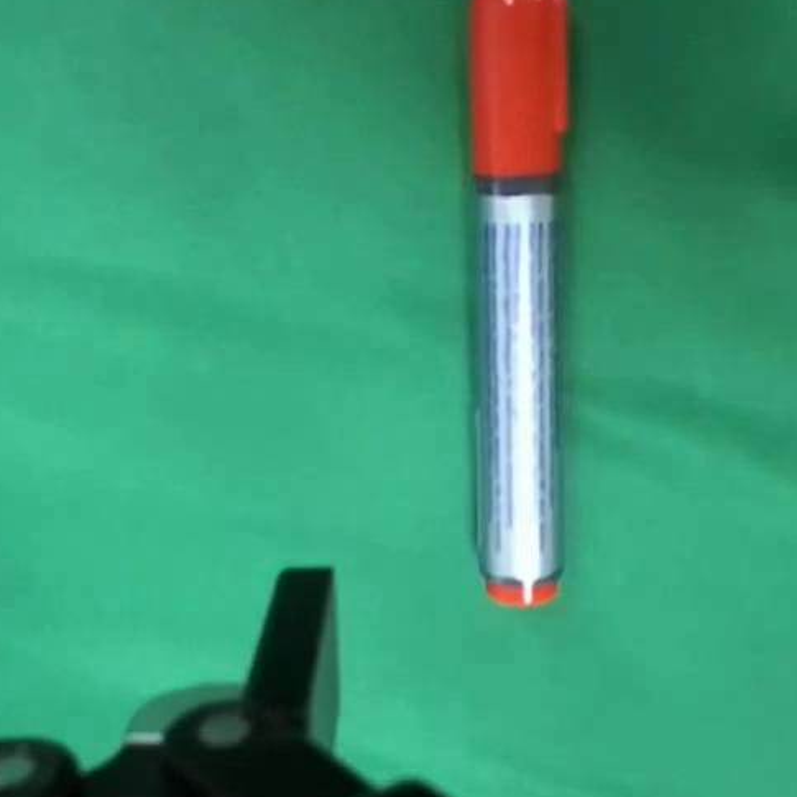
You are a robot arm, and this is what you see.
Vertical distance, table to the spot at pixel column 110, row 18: 0.0 inches
